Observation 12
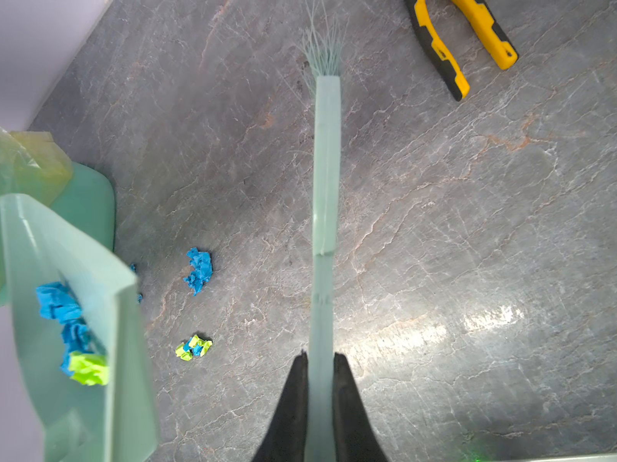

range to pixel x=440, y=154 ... 23.9cm
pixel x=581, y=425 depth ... 21.7cm
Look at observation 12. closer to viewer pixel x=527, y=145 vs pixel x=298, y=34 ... pixel x=527, y=145
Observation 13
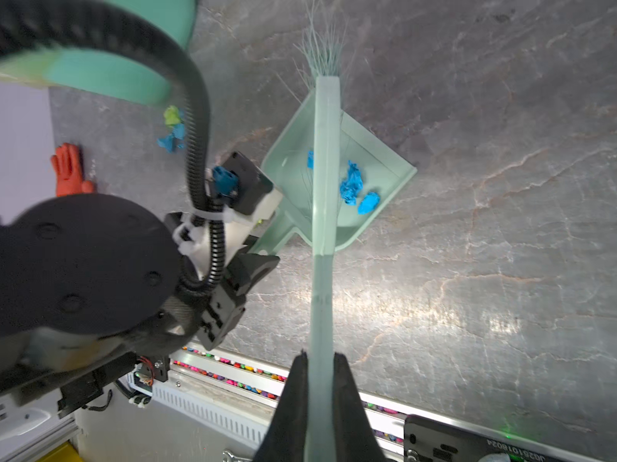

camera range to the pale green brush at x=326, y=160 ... 9.8cm
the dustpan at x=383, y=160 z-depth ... 26.9cm
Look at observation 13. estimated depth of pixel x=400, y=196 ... 26.6cm
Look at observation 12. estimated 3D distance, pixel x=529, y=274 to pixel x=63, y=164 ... 58.6cm
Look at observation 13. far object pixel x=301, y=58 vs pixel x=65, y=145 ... pixel x=65, y=145
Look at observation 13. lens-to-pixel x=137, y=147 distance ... 46.4cm
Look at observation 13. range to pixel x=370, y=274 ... 29.0cm
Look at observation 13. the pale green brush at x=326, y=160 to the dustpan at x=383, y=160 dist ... 19.1cm
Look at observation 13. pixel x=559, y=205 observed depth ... 20.7cm
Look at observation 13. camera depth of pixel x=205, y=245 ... 18.0cm
